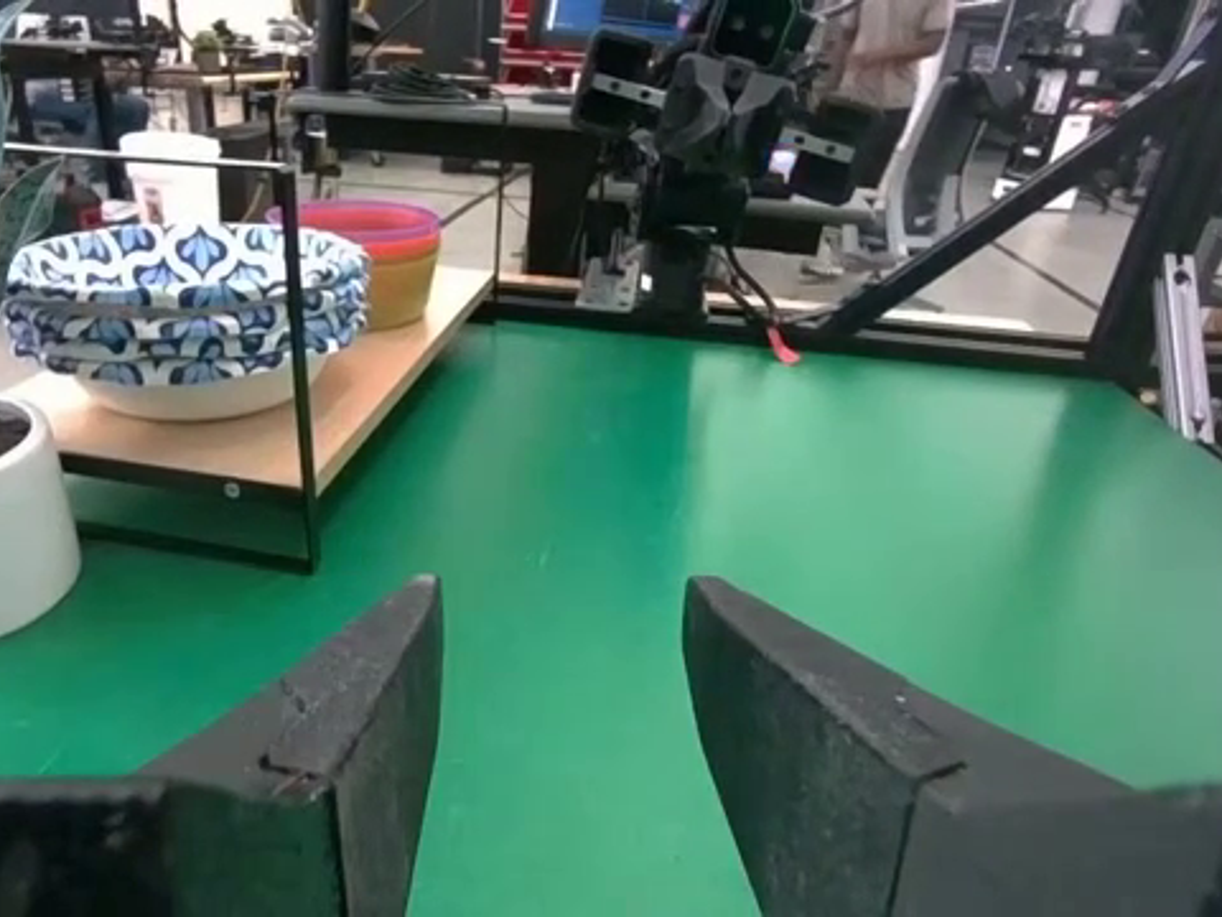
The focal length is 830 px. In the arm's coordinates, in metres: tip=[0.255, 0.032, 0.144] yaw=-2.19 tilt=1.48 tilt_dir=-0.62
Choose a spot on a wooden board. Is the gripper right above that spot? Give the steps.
Wooden board: at (243, 447)
Where the gripper would land: below the picture
Offset right in the picture ≈ -0.123 m
Offset up in the picture ≈ 0.260 m
Picture right, in the arm's axes = (cos(yaw), sin(yaw)) = (cos(-2.19), sin(-2.19)) = (-0.580, -0.814)
Picture up, in the arm's axes = (-sin(yaw), cos(yaw)) = (0.814, -0.580)
Move = offset right · picture right + offset up · picture up = -0.123 · (-0.580, -0.814) + 0.260 · (0.814, -0.580) = (0.283, -0.051) m
Goal = tip + move = (0.255, 0.032) + (0.283, -0.051) = (0.538, -0.019) m
Distance to move = √(0.283² + (-0.051)²) = 0.288 m
Lined up (within 0.02 m)? 0.288 ≥ 0.02, so no
